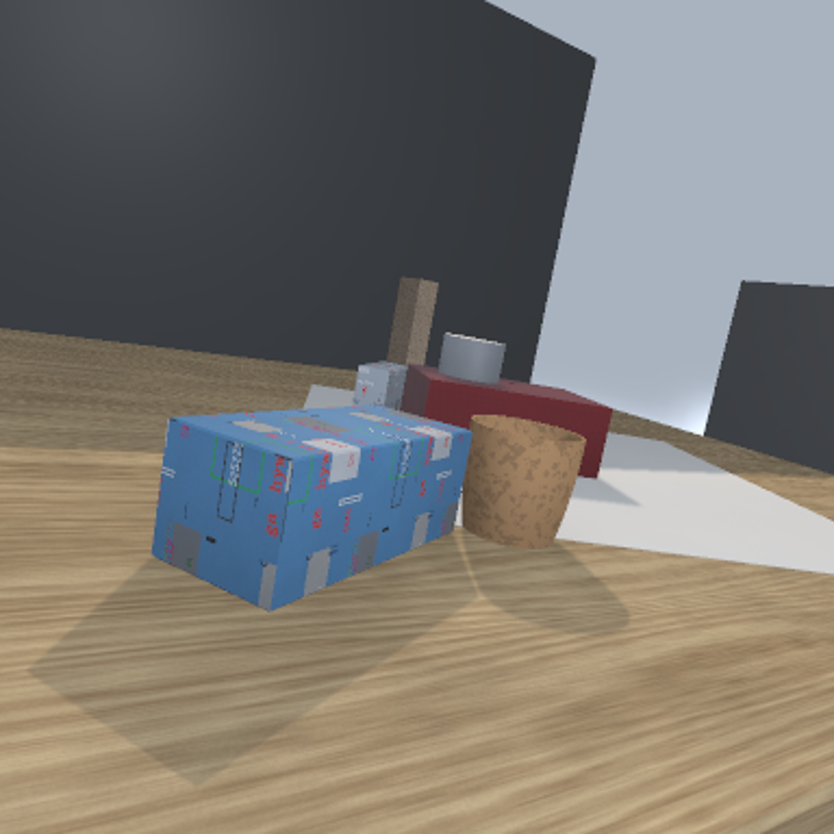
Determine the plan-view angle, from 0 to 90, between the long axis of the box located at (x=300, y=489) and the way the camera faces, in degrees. 29 degrees
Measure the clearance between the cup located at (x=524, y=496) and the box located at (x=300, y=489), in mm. 4 millimetres
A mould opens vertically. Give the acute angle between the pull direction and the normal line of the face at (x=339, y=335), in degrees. 90 degrees
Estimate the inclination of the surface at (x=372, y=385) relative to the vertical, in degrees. 0 degrees
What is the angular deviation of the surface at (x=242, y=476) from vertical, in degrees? 0 degrees
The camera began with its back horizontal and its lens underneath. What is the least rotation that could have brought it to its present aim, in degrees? 81 degrees
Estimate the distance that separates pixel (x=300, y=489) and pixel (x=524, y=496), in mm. 116 millimetres
